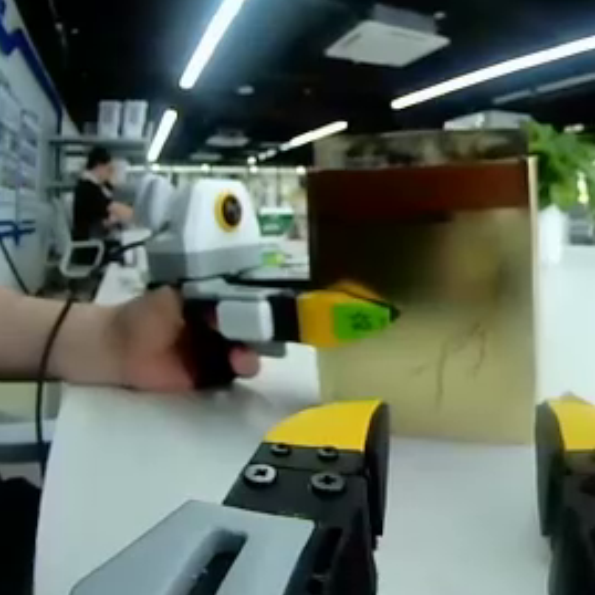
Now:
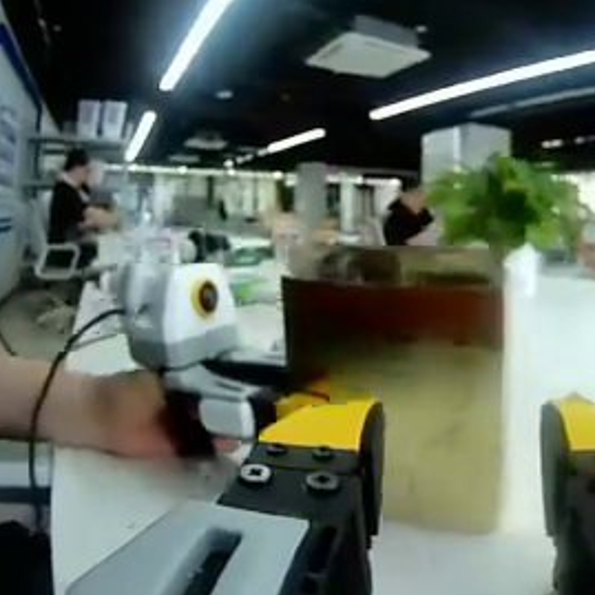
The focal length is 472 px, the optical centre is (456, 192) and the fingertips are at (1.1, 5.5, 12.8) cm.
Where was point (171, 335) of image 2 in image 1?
[192, 245]
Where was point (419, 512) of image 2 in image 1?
[445, 426]
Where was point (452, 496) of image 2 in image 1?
[481, 413]
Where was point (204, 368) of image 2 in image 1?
[224, 281]
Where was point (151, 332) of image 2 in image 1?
[171, 244]
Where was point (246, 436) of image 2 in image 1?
[265, 342]
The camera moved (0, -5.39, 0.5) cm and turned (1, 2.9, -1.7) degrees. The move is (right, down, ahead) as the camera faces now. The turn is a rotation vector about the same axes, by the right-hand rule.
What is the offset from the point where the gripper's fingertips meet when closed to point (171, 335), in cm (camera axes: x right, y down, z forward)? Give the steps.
Match in image 1: (192, 245)
Lens distortion: too large to triangulate
Depth by eye ≈ 23.6 cm
Right of the camera ≈ -17.1 cm
Down from the camera ≈ 8.6 cm
Offset = (right, down, depth) - fingertips = (-17.1, 8.6, 23.6) - (1.1, 5.5, 12.8) = (-18.2, 3.1, 10.8) cm
Would the fingertips close on that exact spot? no
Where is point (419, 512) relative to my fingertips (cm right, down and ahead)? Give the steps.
Match in image 1: (445, 426)
Lens distortion: too large to triangulate
Depth by eye ≈ 22.1 cm
Right of the camera ≈ -2.1 cm
Down from the camera ≈ 18.1 cm
Offset = (right, down, depth) - fingertips = (-2.1, 18.1, 22.1) - (1.1, 5.5, 12.8) = (-3.2, 12.6, 9.3) cm
Would the fingertips close on that exact spot? no
